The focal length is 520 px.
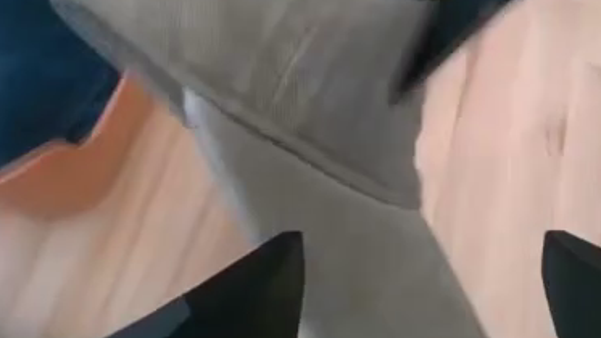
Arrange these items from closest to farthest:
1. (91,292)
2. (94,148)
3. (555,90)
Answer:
(94,148), (91,292), (555,90)

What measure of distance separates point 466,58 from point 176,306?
406mm

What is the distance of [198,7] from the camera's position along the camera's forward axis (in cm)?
11.7

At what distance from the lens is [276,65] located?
118 millimetres

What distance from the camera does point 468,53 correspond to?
43.3cm

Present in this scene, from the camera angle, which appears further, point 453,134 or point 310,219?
point 453,134

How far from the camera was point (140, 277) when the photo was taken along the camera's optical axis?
37.4 cm

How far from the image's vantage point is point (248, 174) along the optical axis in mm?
117

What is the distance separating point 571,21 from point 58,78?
1.360ft

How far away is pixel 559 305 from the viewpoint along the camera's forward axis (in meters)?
0.091

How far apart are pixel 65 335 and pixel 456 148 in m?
0.305

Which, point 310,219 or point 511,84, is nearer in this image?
point 310,219

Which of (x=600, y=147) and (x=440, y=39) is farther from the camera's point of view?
(x=600, y=147)

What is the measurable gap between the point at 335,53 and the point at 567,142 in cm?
35.3

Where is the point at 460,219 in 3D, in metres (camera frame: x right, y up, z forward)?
(0.122, -0.039, 0.384)

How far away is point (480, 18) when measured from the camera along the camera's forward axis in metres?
0.124

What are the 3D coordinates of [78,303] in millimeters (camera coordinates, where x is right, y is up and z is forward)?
(-144, -89, 369)

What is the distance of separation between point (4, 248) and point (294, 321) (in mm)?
346

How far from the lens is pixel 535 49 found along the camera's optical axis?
435 mm

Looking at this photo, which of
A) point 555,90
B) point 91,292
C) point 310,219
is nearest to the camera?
point 310,219

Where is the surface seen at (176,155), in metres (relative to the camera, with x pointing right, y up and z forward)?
(-0.090, 0.010, 0.405)

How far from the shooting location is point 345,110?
0.126 meters

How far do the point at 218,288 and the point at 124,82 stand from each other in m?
0.287
